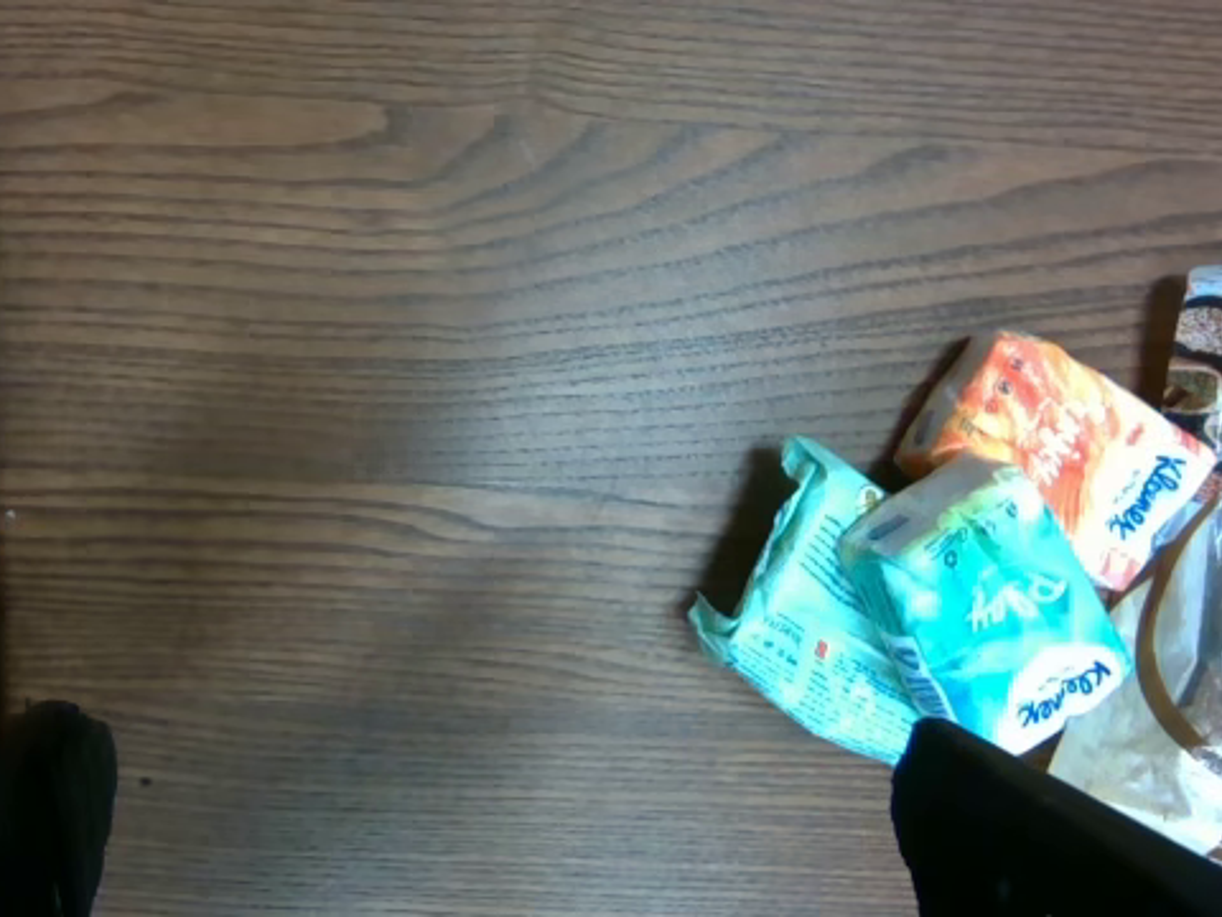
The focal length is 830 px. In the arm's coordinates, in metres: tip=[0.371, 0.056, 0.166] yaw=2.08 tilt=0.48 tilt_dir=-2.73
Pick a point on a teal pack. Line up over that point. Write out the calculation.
Teal pack: at (961, 561)
Where the gripper would land: (468, 575)
Error right in the image ≈ 0.131 m
Error up in the image ≈ 0.011 m
Image right, in the arm's axes = (cos(yaw), sin(yaw)) = (cos(2.08), sin(2.08)) = (-0.487, 0.873)
Image up, in the arm's axes = (-sin(yaw), cos(yaw)) = (-0.873, -0.487)
Move = error right × image right + error up × image up = 0.131 × (-0.487, 0.873) + 0.011 × (-0.873, -0.487) = (-0.073, 0.109) m
New position = tip + move = (0.371, 0.056) + (-0.073, 0.109) = (0.298, 0.165) m
Length of the move = √((-0.073)² + 0.109²) = 0.131 m
Lined up to begin with (within 0.02 m)? 0.131 ≥ 0.02, so no
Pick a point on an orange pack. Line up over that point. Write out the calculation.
Orange pack: at (1022, 408)
Where the gripper would land: (468, 575)
Error right in the image ≈ 0.169 m
Error up in the image ≈ 0.054 m
Image right, in the arm's axes = (cos(yaw), sin(yaw)) = (cos(2.08), sin(2.08)) = (-0.487, 0.873)
Image up, in the arm's axes = (-sin(yaw), cos(yaw)) = (-0.873, -0.487)
Move = error right × image right + error up × image up = 0.169 × (-0.487, 0.873) + 0.054 × (-0.873, -0.487) = (-0.129, 0.121) m
New position = tip + move = (0.371, 0.056) + (-0.129, 0.121) = (0.242, 0.177) m
Length of the move = √((-0.129)² + 0.121²) = 0.177 m
Lined up to begin with (within 0.02 m)? 0.177 ≥ 0.02, so no
